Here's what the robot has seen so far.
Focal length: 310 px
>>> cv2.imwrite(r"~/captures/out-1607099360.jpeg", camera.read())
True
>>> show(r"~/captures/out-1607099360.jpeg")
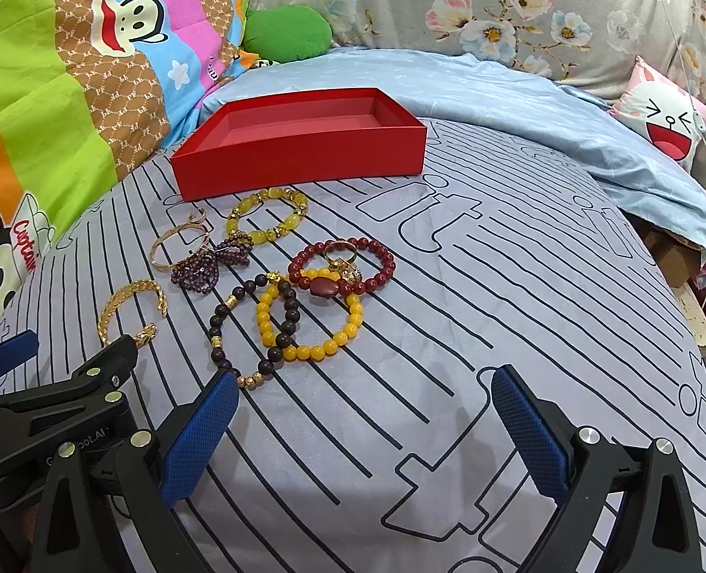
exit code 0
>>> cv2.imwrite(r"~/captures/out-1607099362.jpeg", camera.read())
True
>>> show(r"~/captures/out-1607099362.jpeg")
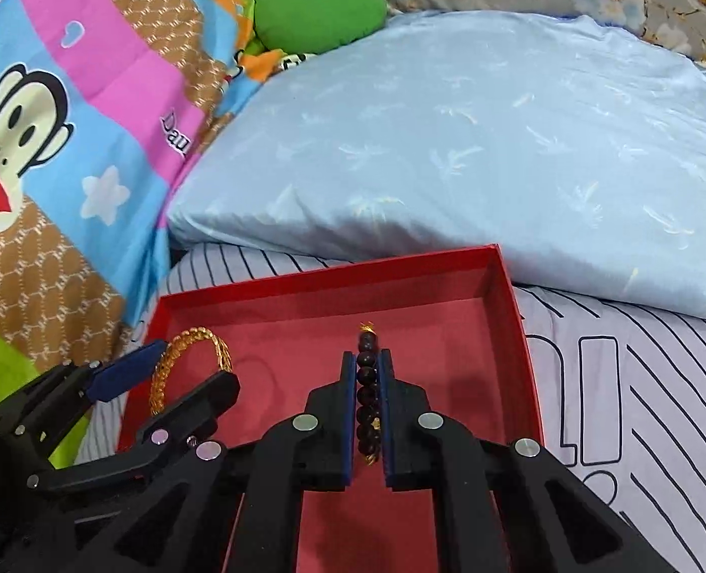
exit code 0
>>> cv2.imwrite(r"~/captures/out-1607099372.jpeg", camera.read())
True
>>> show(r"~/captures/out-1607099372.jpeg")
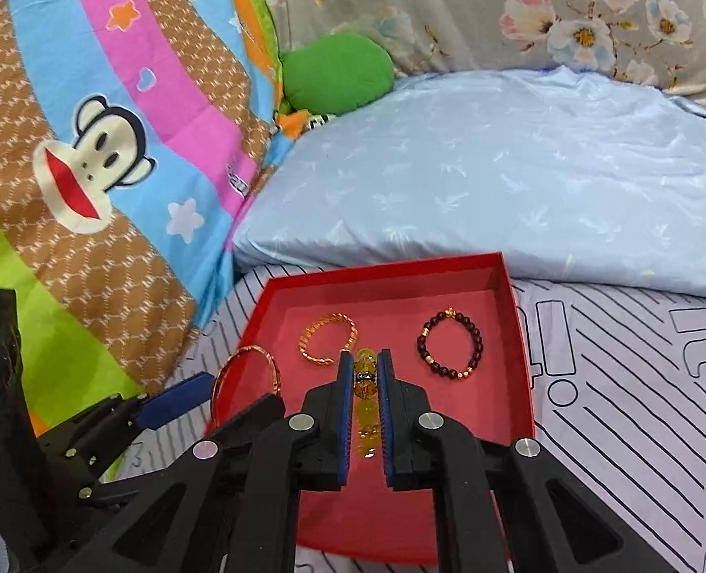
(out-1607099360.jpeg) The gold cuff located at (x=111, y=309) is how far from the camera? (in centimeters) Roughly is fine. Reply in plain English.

About 18 centimeters from the camera.

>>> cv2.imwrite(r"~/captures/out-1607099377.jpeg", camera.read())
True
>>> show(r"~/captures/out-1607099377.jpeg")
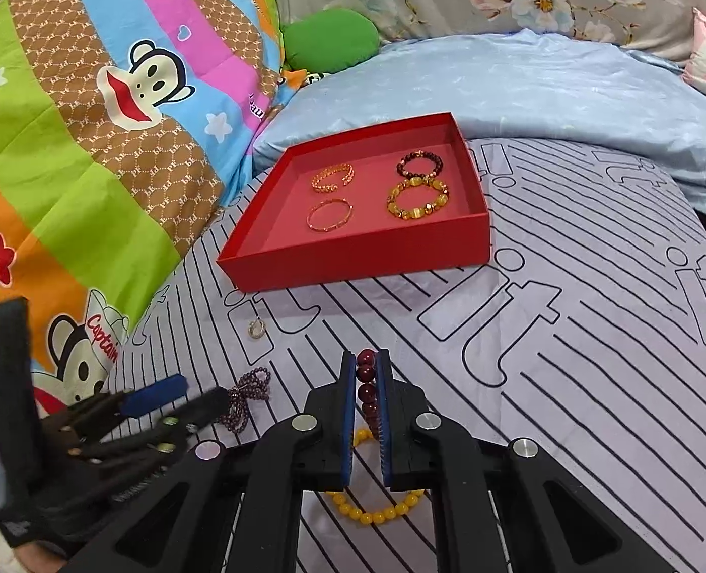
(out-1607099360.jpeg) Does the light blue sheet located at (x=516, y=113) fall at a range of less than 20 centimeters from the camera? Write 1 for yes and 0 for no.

0

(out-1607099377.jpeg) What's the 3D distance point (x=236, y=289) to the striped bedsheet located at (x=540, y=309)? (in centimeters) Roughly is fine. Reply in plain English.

Looks like 29 centimeters.

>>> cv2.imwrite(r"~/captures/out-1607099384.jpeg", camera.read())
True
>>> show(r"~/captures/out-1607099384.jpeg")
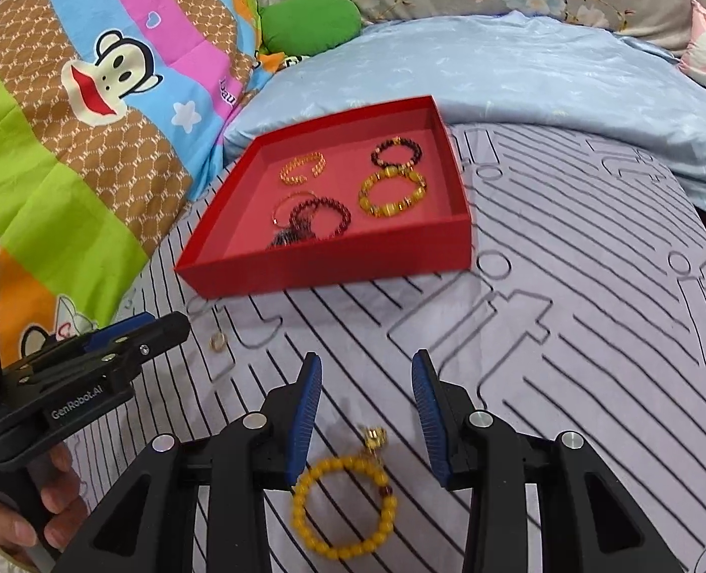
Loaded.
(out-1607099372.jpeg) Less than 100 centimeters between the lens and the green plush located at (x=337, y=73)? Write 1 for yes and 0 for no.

1

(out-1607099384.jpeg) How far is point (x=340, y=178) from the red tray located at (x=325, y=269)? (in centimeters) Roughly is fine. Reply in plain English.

Around 15 centimeters, point to point.

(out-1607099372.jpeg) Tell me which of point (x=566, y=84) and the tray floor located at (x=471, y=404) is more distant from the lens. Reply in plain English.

It's point (x=566, y=84).

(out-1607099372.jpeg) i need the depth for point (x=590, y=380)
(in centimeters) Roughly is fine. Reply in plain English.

I'd estimate 19 centimeters.

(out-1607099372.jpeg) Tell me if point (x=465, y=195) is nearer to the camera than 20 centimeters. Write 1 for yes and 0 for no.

0

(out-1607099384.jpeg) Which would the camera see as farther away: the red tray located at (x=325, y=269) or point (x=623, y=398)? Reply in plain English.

The red tray located at (x=325, y=269) sits farther back.

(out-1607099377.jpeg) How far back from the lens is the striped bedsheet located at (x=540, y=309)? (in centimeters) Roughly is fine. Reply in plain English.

19 centimeters from the camera.

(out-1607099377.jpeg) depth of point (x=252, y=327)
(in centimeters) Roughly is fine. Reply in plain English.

Depth: 27 centimeters.

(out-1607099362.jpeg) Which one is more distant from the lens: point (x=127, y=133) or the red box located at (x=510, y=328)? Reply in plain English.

Point (x=127, y=133), by depth.

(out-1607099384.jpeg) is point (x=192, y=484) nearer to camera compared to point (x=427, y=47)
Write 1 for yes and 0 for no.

1

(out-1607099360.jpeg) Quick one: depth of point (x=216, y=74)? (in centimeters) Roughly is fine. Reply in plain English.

Depth: 53 centimeters.

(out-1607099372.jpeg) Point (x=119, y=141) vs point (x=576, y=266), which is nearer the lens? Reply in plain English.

Looks like point (x=576, y=266).

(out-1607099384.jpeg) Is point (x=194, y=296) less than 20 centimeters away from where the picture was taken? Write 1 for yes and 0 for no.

0

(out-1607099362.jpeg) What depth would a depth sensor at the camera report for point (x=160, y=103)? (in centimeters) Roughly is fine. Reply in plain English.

29 centimeters or so.

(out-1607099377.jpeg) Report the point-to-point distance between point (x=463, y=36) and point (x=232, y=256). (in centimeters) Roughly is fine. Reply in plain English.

Straight line: 106 centimeters.

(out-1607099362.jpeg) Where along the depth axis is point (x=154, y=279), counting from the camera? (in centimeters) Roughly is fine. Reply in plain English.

It's roughly 32 centimeters from the lens.

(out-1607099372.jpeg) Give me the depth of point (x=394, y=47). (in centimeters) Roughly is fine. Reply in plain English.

76 centimeters.

